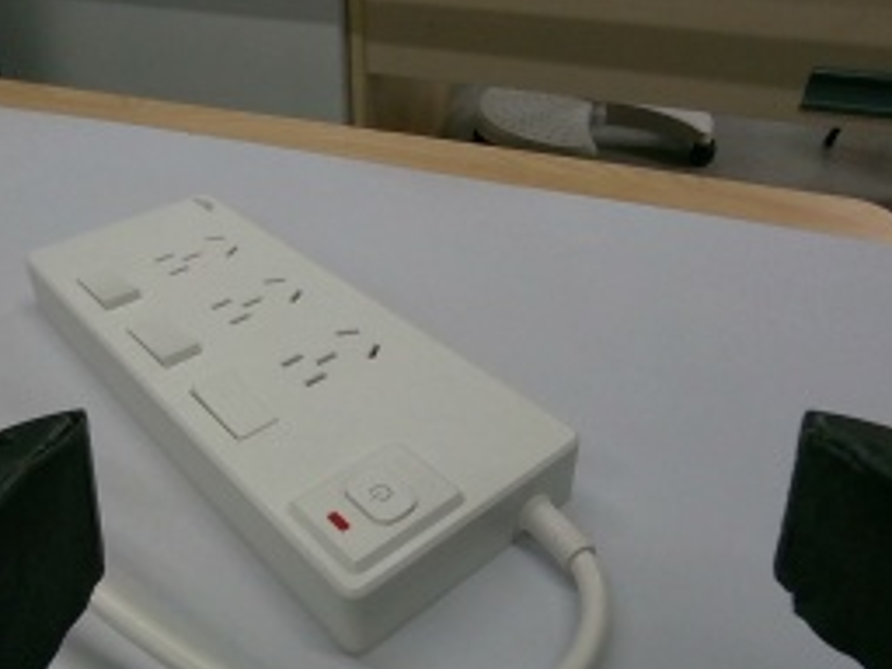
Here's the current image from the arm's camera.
- The power strip @ column 360, row 451 less wide than 7 inches?
- Yep
